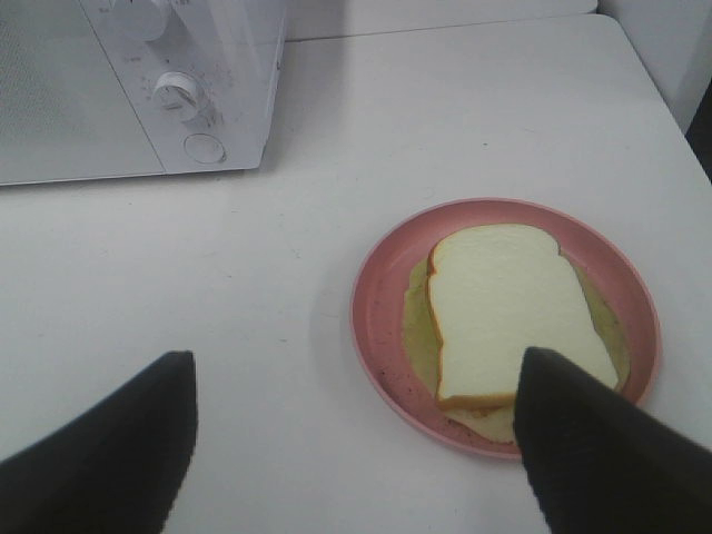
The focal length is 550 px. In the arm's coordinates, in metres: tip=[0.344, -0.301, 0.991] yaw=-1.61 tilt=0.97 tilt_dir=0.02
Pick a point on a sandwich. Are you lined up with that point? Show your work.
Sandwich: pixel (501, 302)
Where the gripper would land, going straight down: below the picture
Offset right in the picture ≈ 0.085 m
Offset up in the picture ≈ 0.139 m
Picture right, in the arm's axes = (cos(yaw), sin(yaw)) = (cos(-1.61), sin(-1.61)) = (-0.039, -0.999)
Picture up, in the arm's axes = (-sin(yaw), cos(yaw)) = (0.999, -0.039)
Move = offset right × picture right + offset up × picture up = 0.085 × (-0.039, -0.999) + 0.139 × (0.999, -0.039) = (0.136, -0.090) m
Goal = tip + move = (0.344, -0.301) + (0.136, -0.090) = (0.480, -0.391) m
Distance to move = √(0.136² + (-0.090)²) = 0.163 m
Lined up (within 0.02 m)? 0.163 ≥ 0.02, so no
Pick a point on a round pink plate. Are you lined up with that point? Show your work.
Round pink plate: pixel (372, 302)
Where the gripper would land, going straight down: below the picture
Offset right in the picture ≈ -0.005 m
Offset up in the picture ≈ 0.166 m
Picture right, in the arm's axes = (cos(yaw), sin(yaw)) = (cos(-1.61), sin(-1.61)) = (-0.039, -0.999)
Picture up, in the arm's axes = (-sin(yaw), cos(yaw)) = (0.999, -0.039)
Move = offset right × picture right + offset up × picture up = -0.005 × (-0.039, -0.999) + 0.166 × (0.999, -0.039) = (0.166, -0.001) m
Goal = tip + move = (0.344, -0.301) + (0.166, -0.001) = (0.510, -0.302) m
Distance to move = √(0.166² + (-0.001)²) = 0.166 m
Lined up (within 0.02 m)? 0.166 ≥ 0.02, so no
